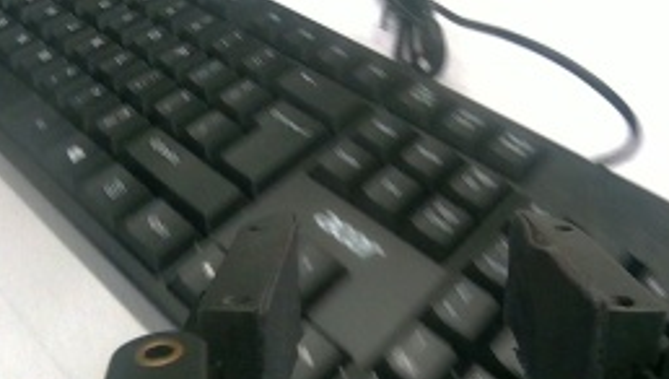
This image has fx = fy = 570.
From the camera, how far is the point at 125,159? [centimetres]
about 19.5 cm

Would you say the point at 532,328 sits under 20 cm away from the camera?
yes

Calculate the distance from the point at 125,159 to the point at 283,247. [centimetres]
about 12.2 cm

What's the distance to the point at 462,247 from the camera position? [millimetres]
about 161 mm

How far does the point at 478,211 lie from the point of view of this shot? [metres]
about 0.168 m

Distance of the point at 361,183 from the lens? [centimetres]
about 18.1 cm

